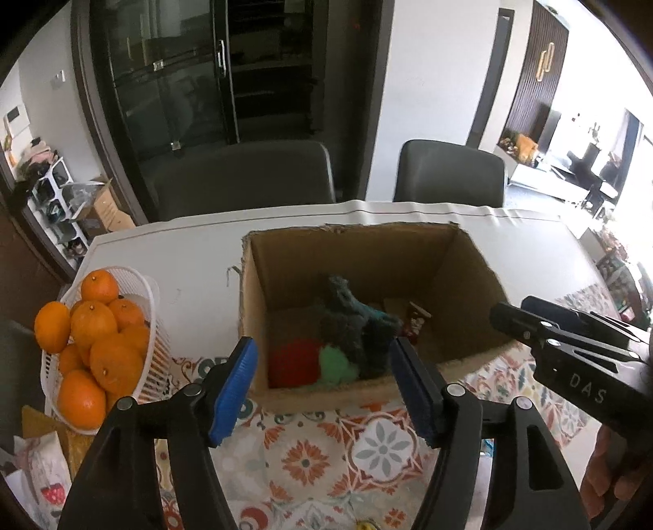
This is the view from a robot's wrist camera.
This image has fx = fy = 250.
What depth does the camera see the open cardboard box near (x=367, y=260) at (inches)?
It's roughly 10.7 in from the lens.
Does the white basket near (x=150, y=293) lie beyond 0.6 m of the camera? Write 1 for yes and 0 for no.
0
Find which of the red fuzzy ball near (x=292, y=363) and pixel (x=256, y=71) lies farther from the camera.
Pixel (x=256, y=71) is the farther one.
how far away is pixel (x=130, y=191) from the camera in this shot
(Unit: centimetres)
117.8 cm or so.
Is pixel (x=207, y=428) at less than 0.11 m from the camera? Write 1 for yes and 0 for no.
1
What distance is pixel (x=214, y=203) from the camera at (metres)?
Approximately 0.460 m.
